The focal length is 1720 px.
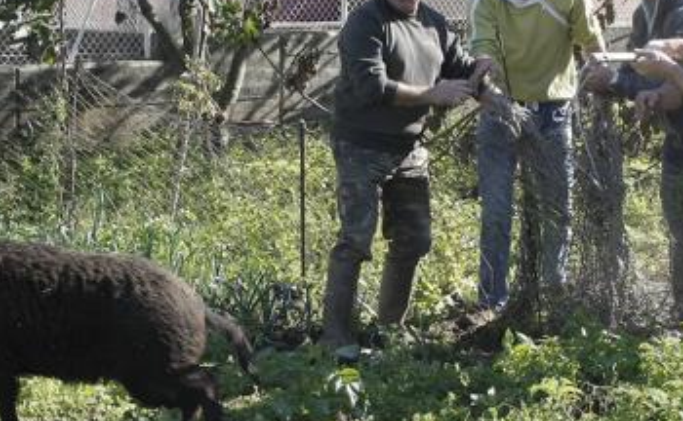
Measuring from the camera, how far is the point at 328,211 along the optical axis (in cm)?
1056

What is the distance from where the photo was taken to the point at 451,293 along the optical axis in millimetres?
9710

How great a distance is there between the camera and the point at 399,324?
8.98 metres

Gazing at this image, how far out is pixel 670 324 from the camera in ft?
28.2

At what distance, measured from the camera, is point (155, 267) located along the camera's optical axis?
7.12 m

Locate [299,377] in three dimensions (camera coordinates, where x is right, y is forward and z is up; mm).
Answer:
(-189, 7746, -751)

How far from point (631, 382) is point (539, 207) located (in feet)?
4.87

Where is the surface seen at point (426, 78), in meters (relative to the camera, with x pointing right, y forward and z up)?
(0.42, 8.55, 0.66)

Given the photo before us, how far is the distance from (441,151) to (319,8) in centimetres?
807

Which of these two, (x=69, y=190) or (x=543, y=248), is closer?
(x=543, y=248)

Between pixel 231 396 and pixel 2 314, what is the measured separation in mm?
1279

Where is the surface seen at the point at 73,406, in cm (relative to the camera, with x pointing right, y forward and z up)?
(-119, 764, -87)

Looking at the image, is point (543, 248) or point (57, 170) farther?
point (57, 170)

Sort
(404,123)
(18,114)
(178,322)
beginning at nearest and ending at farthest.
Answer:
1. (178,322)
2. (404,123)
3. (18,114)

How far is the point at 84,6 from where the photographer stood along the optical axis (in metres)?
16.6

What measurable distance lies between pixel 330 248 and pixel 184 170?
1.31 meters

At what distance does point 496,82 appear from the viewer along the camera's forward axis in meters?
9.28

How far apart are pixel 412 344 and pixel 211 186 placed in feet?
7.55

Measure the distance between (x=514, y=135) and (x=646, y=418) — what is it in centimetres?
236

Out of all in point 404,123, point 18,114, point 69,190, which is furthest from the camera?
point 18,114

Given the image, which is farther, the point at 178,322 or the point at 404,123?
the point at 404,123

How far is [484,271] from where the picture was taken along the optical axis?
912cm

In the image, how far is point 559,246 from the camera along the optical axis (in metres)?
8.65
